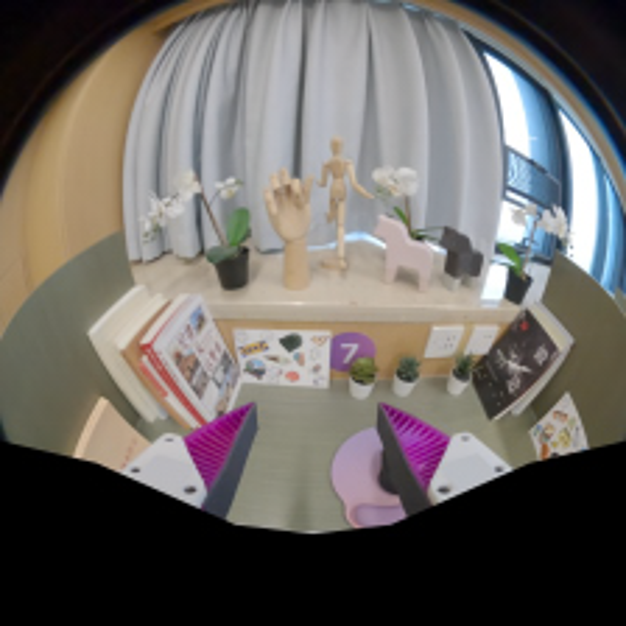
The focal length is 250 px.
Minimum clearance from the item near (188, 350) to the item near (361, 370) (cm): 25.8
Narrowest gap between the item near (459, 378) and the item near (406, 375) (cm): 9.4
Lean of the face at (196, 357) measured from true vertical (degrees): 13
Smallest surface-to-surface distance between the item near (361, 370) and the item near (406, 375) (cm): 4.3
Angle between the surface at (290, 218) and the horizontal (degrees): 80
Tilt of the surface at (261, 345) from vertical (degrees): 8
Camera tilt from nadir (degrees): 57
